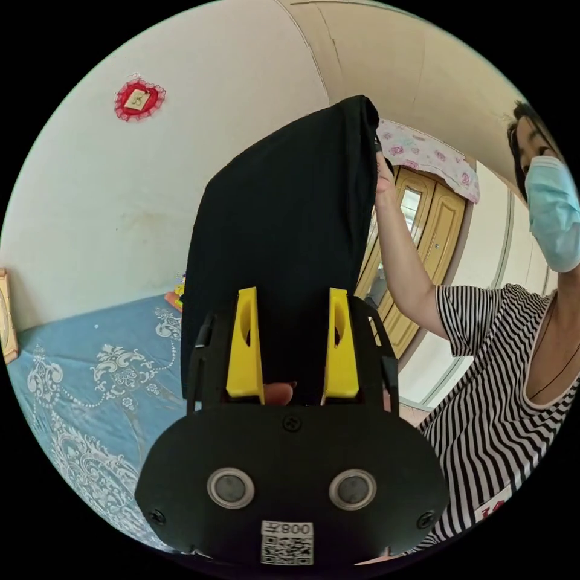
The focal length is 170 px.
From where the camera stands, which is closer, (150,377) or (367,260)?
(150,377)

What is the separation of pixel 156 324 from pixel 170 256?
437 mm

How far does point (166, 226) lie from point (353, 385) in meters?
1.105

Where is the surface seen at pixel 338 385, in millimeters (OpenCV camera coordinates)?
(19, 38, 64)

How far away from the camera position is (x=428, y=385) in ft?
4.176

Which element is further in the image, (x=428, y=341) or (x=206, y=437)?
(x=428, y=341)

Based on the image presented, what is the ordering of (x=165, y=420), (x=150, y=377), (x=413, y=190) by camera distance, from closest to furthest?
(x=165, y=420) < (x=150, y=377) < (x=413, y=190)

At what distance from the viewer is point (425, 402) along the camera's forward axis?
4.304 ft

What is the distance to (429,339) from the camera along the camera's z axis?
1208mm

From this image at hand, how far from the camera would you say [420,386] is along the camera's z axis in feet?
4.300

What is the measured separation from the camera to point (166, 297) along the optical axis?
0.851 m

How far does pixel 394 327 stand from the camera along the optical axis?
55.09 inches

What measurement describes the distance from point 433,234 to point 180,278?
2.031m

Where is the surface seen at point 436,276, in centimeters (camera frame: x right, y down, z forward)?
(129.8, -16.3, 118.6)

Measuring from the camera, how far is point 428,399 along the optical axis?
129.8 centimetres

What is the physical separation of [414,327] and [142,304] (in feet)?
6.852

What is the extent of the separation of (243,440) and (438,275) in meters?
1.771

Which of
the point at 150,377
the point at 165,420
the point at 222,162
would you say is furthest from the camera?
the point at 222,162

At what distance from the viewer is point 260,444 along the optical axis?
0.041m

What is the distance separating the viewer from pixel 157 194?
0.623m

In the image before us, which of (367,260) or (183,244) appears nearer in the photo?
(183,244)

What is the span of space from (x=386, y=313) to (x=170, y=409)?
1628 millimetres

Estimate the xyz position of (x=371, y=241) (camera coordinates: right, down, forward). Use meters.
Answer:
(0.688, -0.453, 1.332)
